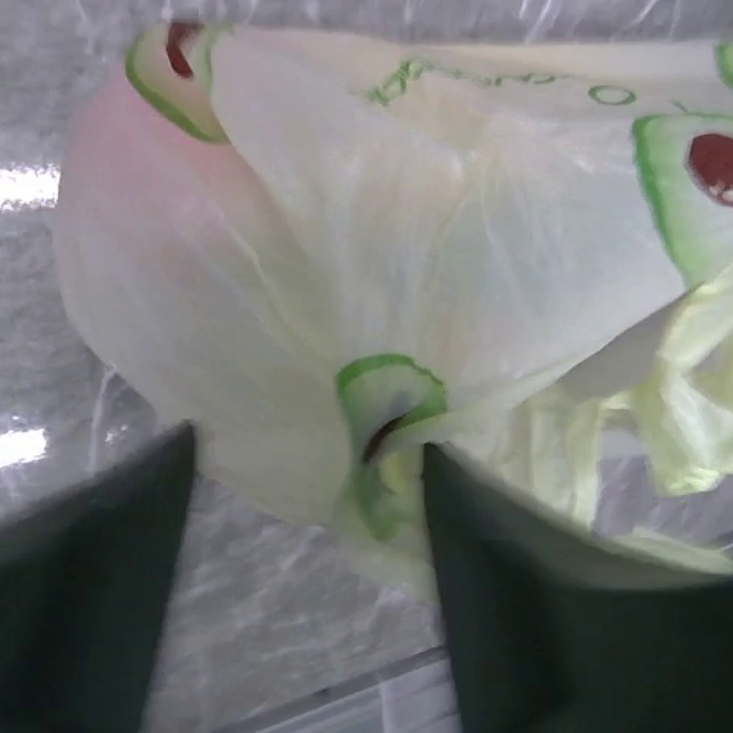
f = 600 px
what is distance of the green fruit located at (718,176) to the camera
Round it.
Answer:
15 cm
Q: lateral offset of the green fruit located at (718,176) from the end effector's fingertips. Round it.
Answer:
10 cm to the right
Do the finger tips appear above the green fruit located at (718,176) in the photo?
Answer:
no
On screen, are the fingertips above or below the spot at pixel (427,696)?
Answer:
above
